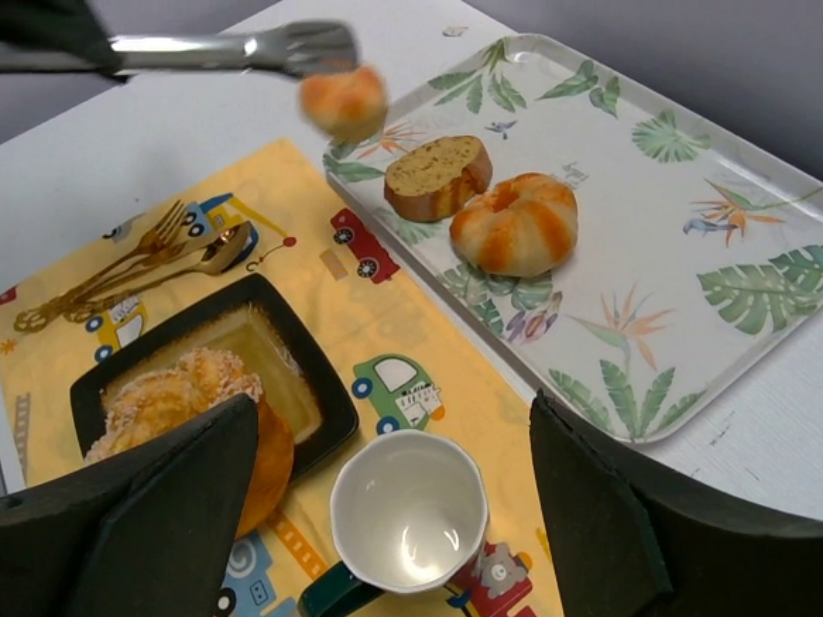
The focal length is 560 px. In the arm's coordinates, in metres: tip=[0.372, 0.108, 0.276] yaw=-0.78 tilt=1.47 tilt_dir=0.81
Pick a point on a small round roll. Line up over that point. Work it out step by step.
Small round roll: pixel (343, 102)
Spot straight below the gripper: (456, 584)
Error right in the picture ~ -0.063 m
Error up in the picture ~ 0.304 m
Picture right, in the arm's axes = (cos(yaw), sin(yaw)) = (cos(-0.78), sin(-0.78)) = (0.711, -0.703)
Picture up, in the arm's axes = (-sin(yaw), cos(yaw)) = (0.703, 0.711)
Move = error right * picture right + error up * picture up = -0.063 * (0.711, -0.703) + 0.304 * (0.703, 0.711) = (0.169, 0.260) m
New position = tip + move = (0.372, 0.108) + (0.169, 0.260) = (0.541, 0.368) m
Distance to move = sqrt(0.169**2 + 0.260**2) = 0.310 m
Lined up to begin with (within 0.02 m)? 0.310 >= 0.02, so no
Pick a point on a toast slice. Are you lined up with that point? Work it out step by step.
Toast slice: pixel (438, 167)
Spot straight below the gripper: (456, 584)
Error right in the picture ~ -0.004 m
Error up in the picture ~ 0.366 m
Picture right, in the arm's axes = (cos(yaw), sin(yaw)) = (cos(-0.78), sin(-0.78)) = (0.711, -0.703)
Picture up, in the arm's axes = (-sin(yaw), cos(yaw)) = (0.703, 0.711)
Move = error right * picture right + error up * picture up = -0.004 * (0.711, -0.703) + 0.366 * (0.703, 0.711) = (0.254, 0.263) m
New position = tip + move = (0.372, 0.108) + (0.254, 0.263) = (0.626, 0.371) m
Distance to move = sqrt(0.254**2 + 0.263**2) = 0.366 m
Lined up (within 0.02 m)? 0.366 >= 0.02, so no
